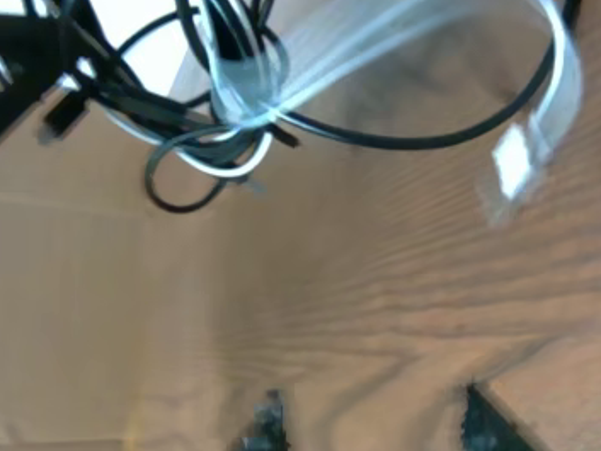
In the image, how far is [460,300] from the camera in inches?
8.62

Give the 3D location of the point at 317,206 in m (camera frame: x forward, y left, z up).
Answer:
(0.362, -0.012, 0.012)

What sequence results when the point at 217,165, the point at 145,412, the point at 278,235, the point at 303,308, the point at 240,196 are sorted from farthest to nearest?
the point at 145,412 > the point at 240,196 > the point at 278,235 > the point at 303,308 > the point at 217,165

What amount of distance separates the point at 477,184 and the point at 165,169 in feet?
2.56

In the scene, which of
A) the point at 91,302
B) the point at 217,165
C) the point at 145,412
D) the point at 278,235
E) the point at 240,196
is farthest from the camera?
the point at 91,302

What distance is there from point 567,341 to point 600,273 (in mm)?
25

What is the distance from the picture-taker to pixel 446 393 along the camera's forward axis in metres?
0.22

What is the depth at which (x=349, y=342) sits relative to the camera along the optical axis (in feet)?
0.98

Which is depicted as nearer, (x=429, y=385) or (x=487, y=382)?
(x=487, y=382)

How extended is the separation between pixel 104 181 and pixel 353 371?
0.83 meters

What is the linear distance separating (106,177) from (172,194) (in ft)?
0.77

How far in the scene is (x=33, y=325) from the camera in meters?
0.91

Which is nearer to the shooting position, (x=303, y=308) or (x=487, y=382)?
(x=487, y=382)

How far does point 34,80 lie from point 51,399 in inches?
31.33

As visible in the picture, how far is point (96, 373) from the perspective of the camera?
92.7 cm

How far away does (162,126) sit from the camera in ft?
0.80

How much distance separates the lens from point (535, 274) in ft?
0.60

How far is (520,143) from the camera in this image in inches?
7.84

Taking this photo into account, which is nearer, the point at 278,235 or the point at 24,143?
the point at 278,235

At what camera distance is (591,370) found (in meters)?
0.16

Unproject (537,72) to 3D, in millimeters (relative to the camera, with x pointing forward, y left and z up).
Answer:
(196, -87, 56)

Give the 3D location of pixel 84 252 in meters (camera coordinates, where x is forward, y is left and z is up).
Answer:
(0.970, 0.360, -0.047)
